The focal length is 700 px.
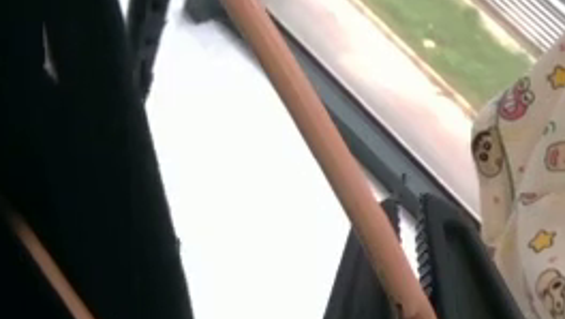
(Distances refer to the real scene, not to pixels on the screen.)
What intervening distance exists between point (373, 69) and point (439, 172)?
0.855ft

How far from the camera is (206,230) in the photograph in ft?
4.21

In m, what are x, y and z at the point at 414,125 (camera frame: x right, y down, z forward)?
(0.277, -0.073, 1.445)

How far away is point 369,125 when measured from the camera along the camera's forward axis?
1.49 metres

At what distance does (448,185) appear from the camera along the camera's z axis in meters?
1.44

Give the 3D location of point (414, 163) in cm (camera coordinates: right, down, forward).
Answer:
(28.0, 0.8, 145.4)

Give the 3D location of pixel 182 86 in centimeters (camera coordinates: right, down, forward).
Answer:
(-20.9, -15.3, 151.9)

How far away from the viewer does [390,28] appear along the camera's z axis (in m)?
1.43

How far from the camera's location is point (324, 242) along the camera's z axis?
133.8cm

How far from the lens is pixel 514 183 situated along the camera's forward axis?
27.02 inches

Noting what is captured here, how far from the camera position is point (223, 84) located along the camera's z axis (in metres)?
1.56

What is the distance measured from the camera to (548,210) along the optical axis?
57.9 centimetres

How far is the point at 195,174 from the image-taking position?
53.89 inches

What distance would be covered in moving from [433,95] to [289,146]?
323 millimetres
